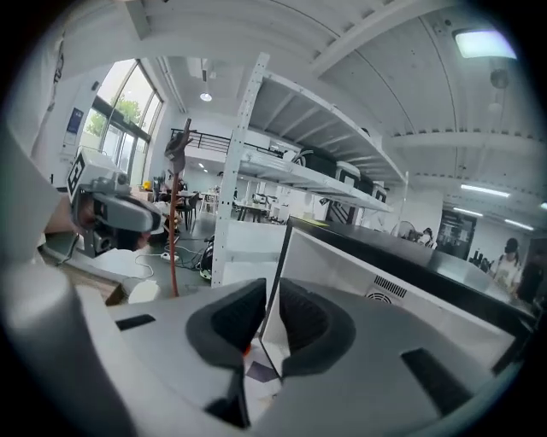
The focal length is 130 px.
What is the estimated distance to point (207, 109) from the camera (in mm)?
4387

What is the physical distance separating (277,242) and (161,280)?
1.313 m

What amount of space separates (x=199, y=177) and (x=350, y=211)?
21.599 ft

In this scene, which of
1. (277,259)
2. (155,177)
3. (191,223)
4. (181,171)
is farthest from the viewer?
(155,177)

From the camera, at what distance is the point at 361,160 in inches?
42.54

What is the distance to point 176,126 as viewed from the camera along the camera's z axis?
14.038 ft

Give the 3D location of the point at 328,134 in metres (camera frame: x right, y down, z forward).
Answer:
(0.430, -0.631, 0.850)

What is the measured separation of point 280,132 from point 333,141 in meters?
0.454

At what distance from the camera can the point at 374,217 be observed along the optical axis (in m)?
1.654

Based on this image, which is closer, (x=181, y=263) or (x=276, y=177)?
(x=276, y=177)

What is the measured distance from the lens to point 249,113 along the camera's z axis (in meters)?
0.430

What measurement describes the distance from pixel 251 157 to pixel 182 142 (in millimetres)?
554

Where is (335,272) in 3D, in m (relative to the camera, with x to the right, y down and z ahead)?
(0.201, 0.181, 0.370)

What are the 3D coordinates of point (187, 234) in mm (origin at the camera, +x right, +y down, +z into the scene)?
(-1708, 363, 2306)

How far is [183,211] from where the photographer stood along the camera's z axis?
2.331m

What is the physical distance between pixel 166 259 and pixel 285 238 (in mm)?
1785

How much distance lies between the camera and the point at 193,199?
251.8 cm

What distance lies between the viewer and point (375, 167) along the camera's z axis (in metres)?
1.112

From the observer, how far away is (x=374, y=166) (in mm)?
1081

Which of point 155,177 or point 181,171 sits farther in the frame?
point 155,177

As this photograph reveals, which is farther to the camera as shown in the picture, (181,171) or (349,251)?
(181,171)

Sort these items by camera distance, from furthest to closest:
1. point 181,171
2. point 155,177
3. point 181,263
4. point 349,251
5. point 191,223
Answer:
point 155,177 > point 191,223 > point 181,263 > point 181,171 > point 349,251

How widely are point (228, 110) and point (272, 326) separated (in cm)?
686.4
